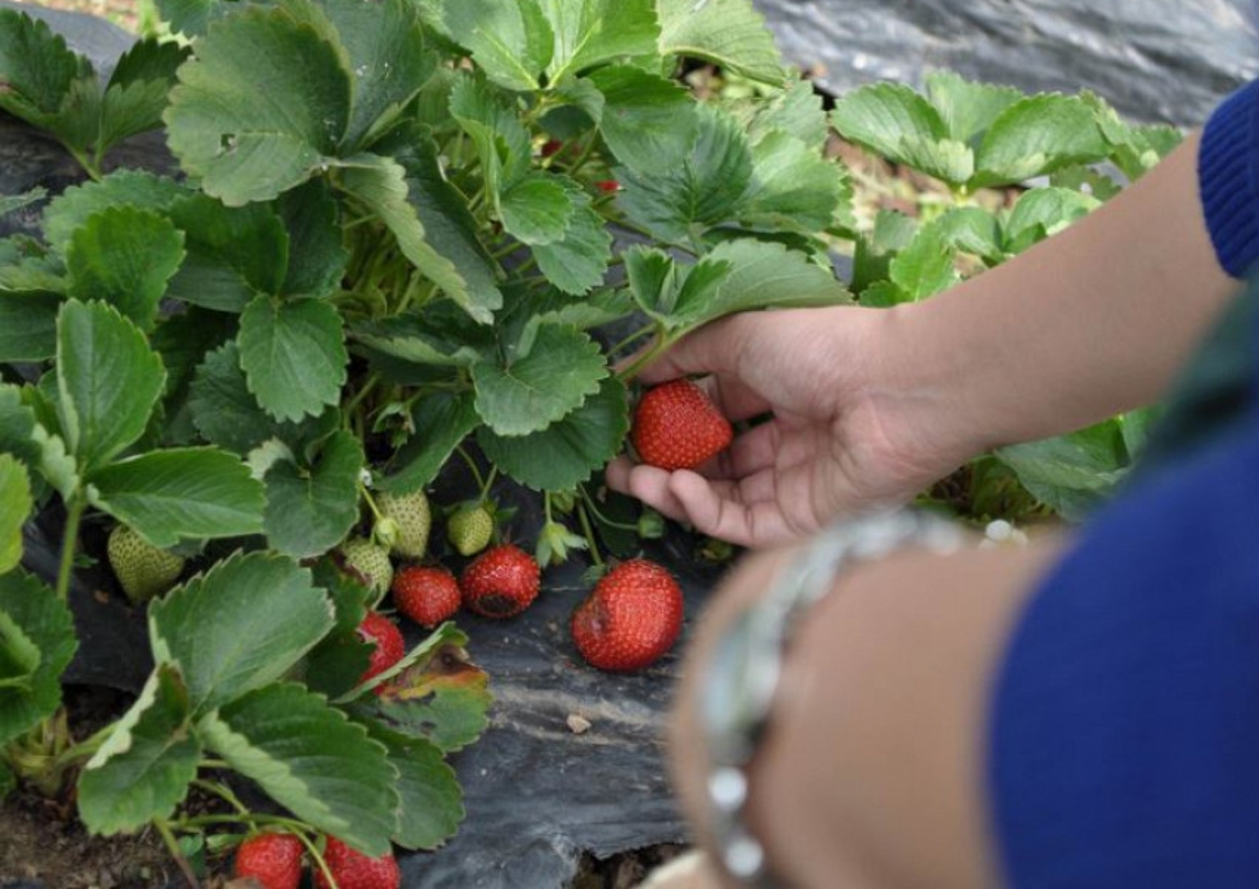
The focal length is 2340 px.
1. depth from camera for the strawberry in hand at (679, 427)
Reply in plain English.
I'd estimate 0.865 metres.
2. What distance separates the unripe green strawberry at (141, 565) from the camera? Reply in plain English.
It's about 0.783 metres away.
3. Which object has the greater depth, point (1228, 511) or point (836, 331)? Reply in plain English.
I'd go with point (836, 331).
4. What's the camera depth reading for the red strawberry at (628, 617)? Reply in plain English.
That's 0.852 metres.
5. distance camera point (317, 89)
Reply in plain English.
The depth is 0.774 metres.
6. In this picture, how far from the camera is point (504, 463)? Reply in plain English.
Close to 0.828 metres.
7. Please determine how far apart the unripe green strawberry at (141, 565) and the strawberry in hand at (679, 427) are. Reply in plain English.
Best guess: 0.205 metres.
